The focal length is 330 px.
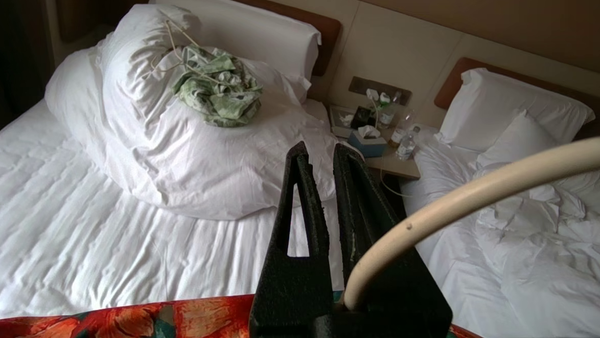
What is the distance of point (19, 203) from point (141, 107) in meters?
0.423

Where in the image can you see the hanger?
[482,191]

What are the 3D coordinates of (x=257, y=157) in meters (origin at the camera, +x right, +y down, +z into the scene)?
(-0.129, -0.036, 1.015)

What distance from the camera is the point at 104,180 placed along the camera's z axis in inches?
41.34

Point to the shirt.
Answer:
(99, 323)

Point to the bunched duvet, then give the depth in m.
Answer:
[185, 150], 0.963 m

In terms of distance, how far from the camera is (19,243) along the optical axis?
83.4 centimetres

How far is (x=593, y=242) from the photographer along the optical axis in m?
1.146

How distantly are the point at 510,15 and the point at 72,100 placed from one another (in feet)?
6.138

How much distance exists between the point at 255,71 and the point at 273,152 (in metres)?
0.461

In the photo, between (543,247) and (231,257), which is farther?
(543,247)

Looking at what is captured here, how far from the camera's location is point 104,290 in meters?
0.804

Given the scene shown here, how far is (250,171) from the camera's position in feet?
3.286

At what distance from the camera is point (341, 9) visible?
150.8 cm

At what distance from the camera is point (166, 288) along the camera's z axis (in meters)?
0.847

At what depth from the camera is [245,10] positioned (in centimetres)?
136.3

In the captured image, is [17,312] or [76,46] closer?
[17,312]

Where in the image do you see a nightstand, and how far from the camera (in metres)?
(386,161), 1.683 metres

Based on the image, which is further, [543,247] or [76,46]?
[76,46]

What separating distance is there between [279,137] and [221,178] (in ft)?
0.739

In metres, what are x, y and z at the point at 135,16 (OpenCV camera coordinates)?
(-0.541, -0.502, 1.073)
